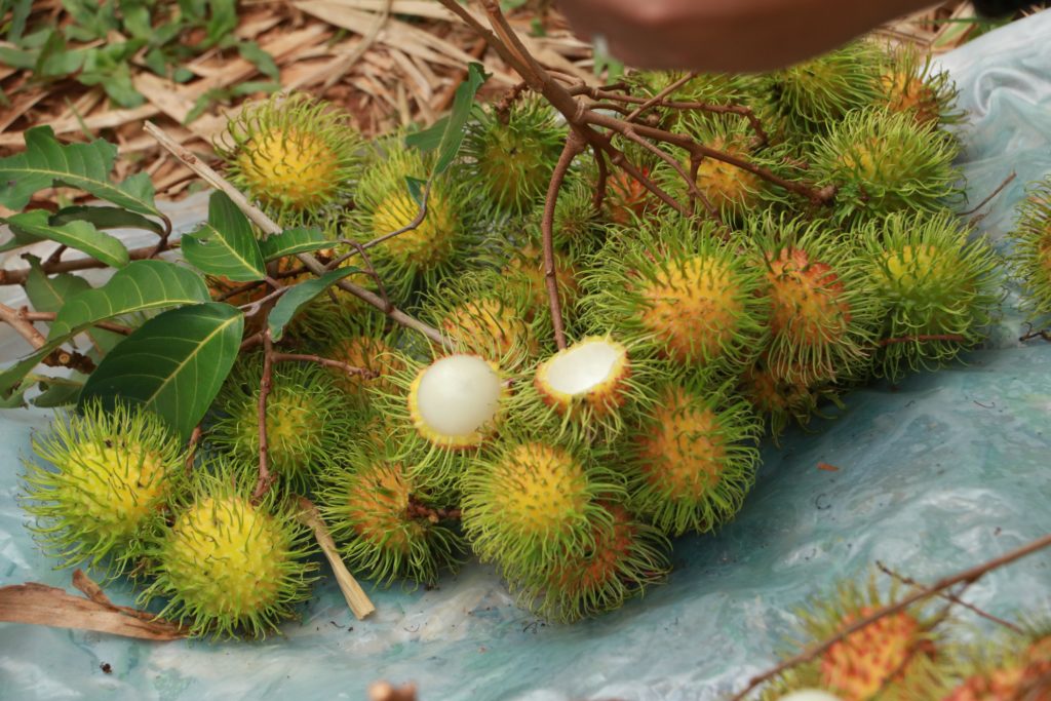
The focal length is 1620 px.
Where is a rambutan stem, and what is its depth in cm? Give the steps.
Pixel: (549, 230)
Edge pixels: (559, 348), (570, 131)
Size in pixels = sqrt((570 - 559)^2 + (348 - 131)^2) = 217 px
Physical size: about 7.4 cm
Distance from the camera = focal length * physical size / size in pixels = 1620 * 7.4 / 217 = 55.2 cm
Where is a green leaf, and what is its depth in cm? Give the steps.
Pixel: (172, 362)
Edge pixels: (82, 402), (244, 324)
Size in pixels = sqrt((244 - 82)^2 + (402 - 324)^2) = 180 px
Physical size: about 6.4 cm
Distance from the camera = focal length * physical size / size in pixels = 1620 * 6.4 / 180 = 57.6 cm
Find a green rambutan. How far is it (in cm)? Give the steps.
Pixel: (679, 293)
Edge pixels: (593, 257), (763, 333)
Size in pixels = sqrt((763 - 593)^2 + (333 - 257)^2) = 186 px
Physical size: about 6.1 cm
Distance from the camera = focal length * physical size / size in pixels = 1620 * 6.1 / 186 = 53.1 cm
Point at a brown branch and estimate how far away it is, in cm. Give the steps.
Pixel: (276, 228)
Edge pixels: (144, 127), (446, 345)
Size in pixels = sqrt((446 - 144)^2 + (345 - 127)^2) = 372 px
Physical size: about 14.1 cm
Distance from the camera = focal length * physical size / size in pixels = 1620 * 14.1 / 372 = 61.4 cm
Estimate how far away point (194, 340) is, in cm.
57.9
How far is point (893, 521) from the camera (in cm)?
52.3
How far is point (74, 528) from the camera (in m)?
0.561
